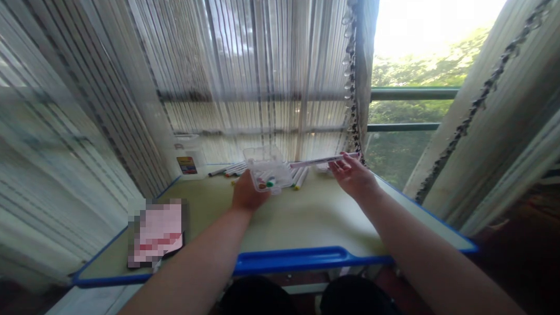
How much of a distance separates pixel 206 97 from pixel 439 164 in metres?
0.773

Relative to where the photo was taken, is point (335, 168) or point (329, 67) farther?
point (329, 67)

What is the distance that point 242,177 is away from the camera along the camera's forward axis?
35.4 cm

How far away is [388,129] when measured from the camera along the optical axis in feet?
2.015

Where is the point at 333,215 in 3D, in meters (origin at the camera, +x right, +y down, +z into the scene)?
(0.118, 0.170, 0.364)

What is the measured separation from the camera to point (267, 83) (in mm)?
428

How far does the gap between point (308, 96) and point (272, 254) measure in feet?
1.646

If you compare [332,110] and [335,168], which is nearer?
[335,168]

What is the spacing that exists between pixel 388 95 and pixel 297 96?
30.0 centimetres

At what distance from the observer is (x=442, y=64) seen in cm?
444.8

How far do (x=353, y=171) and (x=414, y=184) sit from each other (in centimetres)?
50.5

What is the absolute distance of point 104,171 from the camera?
541 mm

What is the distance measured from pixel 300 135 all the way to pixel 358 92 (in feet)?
0.744

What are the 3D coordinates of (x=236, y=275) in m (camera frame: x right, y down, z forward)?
(-0.062, 0.225, 0.236)

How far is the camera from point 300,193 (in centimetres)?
44.3

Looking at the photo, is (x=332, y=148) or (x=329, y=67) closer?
(x=329, y=67)

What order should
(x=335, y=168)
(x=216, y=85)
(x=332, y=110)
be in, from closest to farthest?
(x=335, y=168)
(x=216, y=85)
(x=332, y=110)

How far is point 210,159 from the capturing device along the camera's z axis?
1.957ft

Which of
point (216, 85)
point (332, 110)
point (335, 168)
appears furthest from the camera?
point (332, 110)

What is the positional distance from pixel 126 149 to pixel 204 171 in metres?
0.200

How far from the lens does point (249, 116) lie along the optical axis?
19.09 inches

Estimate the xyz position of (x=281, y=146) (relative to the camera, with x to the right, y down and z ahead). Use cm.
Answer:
(0.6, -5.5, 58.7)

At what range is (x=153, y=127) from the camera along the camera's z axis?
0.410 meters
